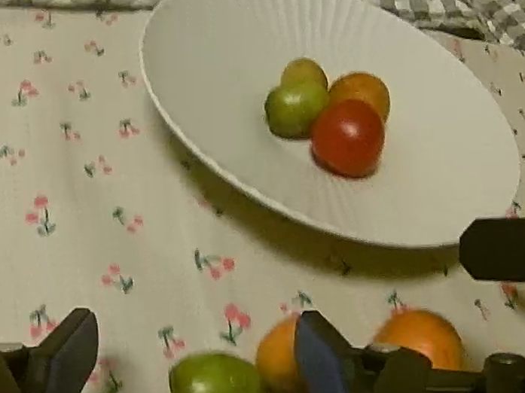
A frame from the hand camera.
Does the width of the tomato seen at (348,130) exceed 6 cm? no
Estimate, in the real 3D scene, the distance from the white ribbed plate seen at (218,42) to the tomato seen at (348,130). Best guess: 9.4 cm.
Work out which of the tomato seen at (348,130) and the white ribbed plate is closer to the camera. The tomato is in front.
